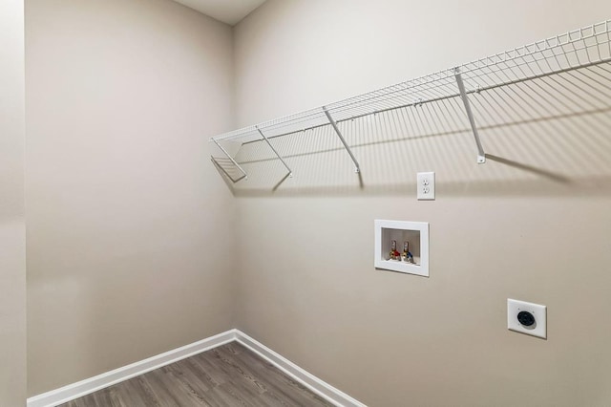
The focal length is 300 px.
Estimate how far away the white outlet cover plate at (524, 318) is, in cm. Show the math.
Opposite edges: (507, 298), (546, 338)
Physical size ≈ 20.7 cm
Size in the image = √((546 - 507)² + (338 - 298)²) = 56 px
Distance = focal length · physical size / size in the image = 300 · 20.7 / 56 = 110.9 cm
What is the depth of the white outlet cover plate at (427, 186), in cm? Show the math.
Opposite edges: (425, 171), (425, 200)
Physical size ≈ 13.3 cm
Size in the image = 200 - 171 = 29 px
Distance = focal length · physical size / size in the image = 300 · 13.3 / 29 = 137.6 cm
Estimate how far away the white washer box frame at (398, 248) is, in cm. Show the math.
Opposite edges: (400, 220), (401, 272)
Physical size ≈ 25.8 cm
Size in the image = √((401 - 400)² + (272 - 220)²) = 52 px
Distance = focal length · physical size / size in the image = 300 · 25.8 / 52 = 148.8 cm
